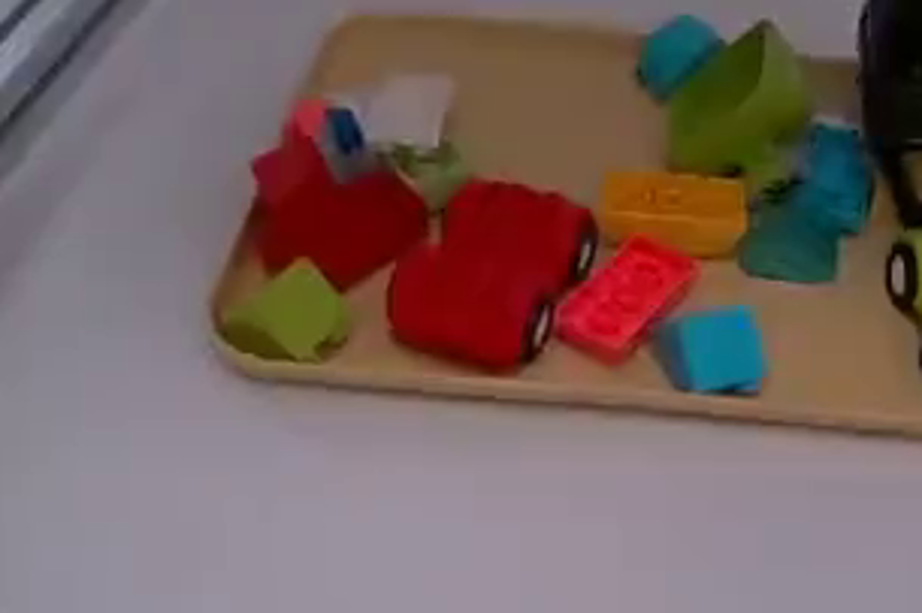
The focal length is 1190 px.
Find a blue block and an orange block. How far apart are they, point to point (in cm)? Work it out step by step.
Blue block: pixel (708, 351), depth ~ 45.1 cm
Orange block: pixel (693, 215), depth ~ 51.0 cm
Offset in the image plane ~ 5.3 cm
Depth offset = 51.0 - 45.1 = 5.9 cm
Straight-line distance = sqrt(offset in the image plane**2 + depth offset**2) = sqrt(5.3**2 + 5.9**2) = 7.9 cm
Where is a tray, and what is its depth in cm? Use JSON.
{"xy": [841, 351], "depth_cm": 48.5}
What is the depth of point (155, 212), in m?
0.517
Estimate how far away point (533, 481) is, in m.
0.424
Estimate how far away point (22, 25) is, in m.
0.564
